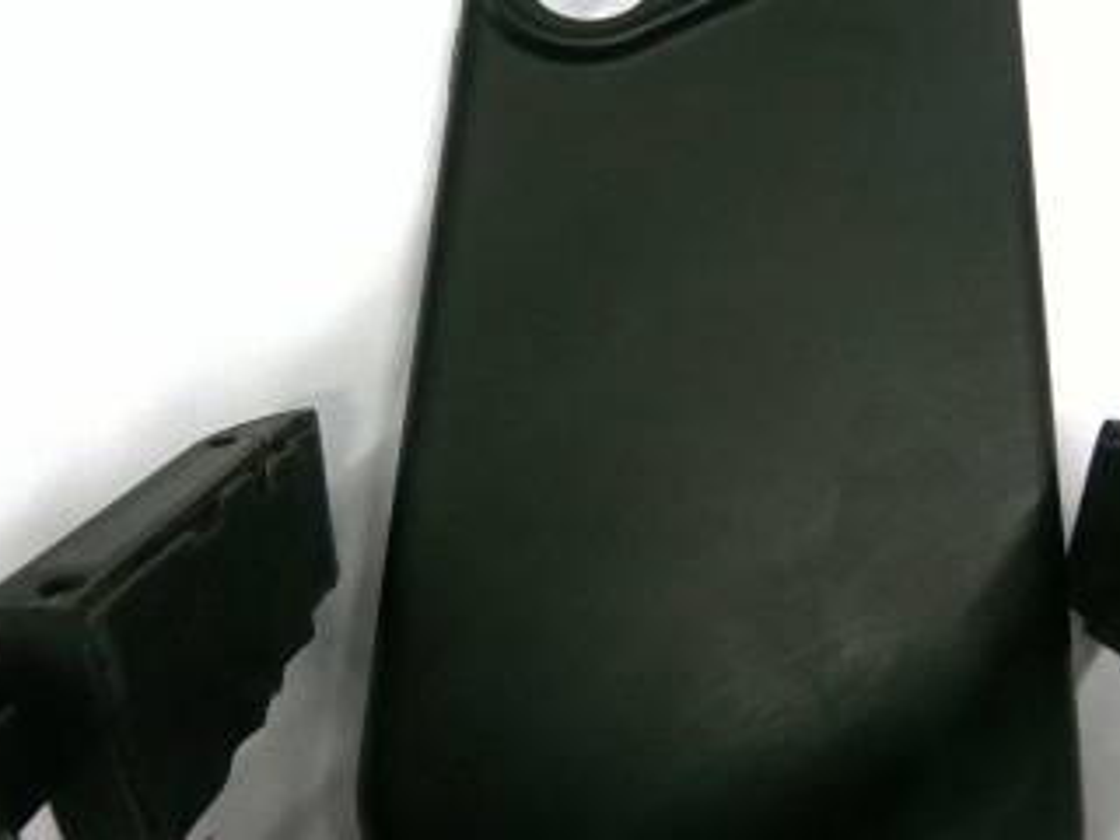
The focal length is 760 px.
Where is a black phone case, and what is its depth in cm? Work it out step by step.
Pixel: (726, 621)
Endpoints: (411, 419), (1048, 419)
Apparent span = 1048 - 411 = 637 px
Actual span ≈ 10.4 cm
Depth = focal length · actual span / apparent span = 760 · 10.4 / 637 = 12.4 cm
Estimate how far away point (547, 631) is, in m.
0.12
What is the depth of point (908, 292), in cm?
12.9
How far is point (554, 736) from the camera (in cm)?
11.3
